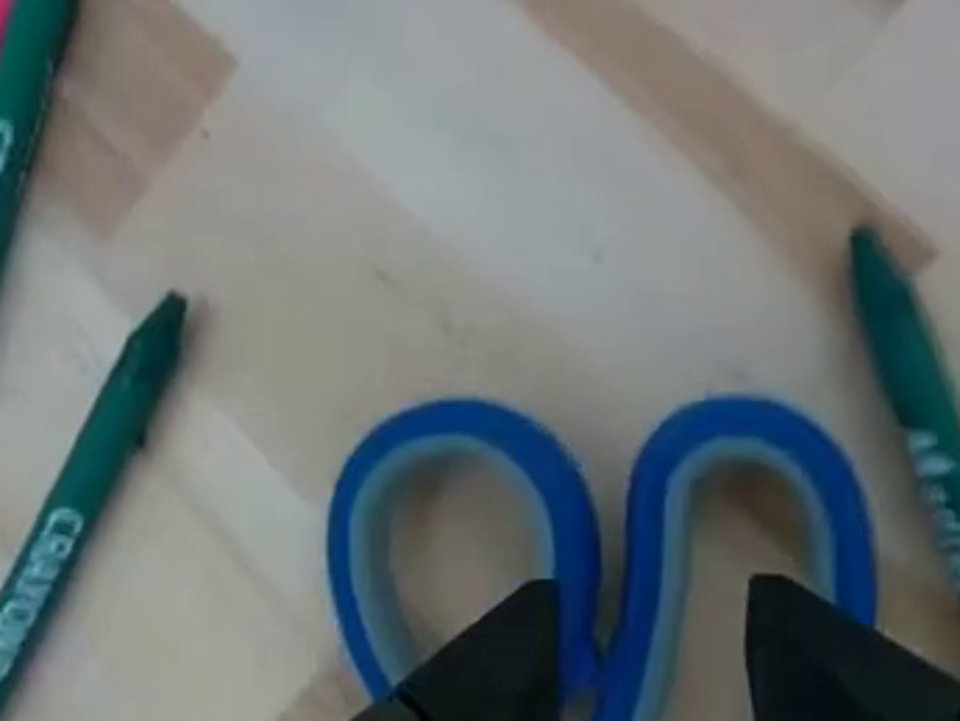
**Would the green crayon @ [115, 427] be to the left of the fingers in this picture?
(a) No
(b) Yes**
b

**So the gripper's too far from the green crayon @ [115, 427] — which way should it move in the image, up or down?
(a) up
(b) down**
a

